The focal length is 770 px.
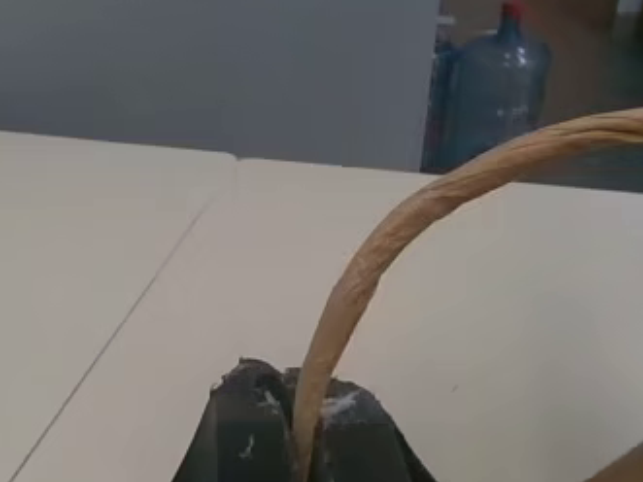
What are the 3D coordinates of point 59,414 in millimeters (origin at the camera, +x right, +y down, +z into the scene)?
(-131, 87, 367)

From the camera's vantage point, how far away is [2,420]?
1.184ft

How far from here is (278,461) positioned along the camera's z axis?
0.069m

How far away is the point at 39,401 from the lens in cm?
37.5

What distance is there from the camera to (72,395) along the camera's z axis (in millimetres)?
379

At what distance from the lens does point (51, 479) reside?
329 millimetres

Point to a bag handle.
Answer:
[469, 197]

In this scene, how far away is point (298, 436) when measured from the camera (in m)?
0.074

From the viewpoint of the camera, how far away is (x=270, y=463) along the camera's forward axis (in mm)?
68

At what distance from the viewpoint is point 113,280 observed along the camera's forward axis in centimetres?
47.7
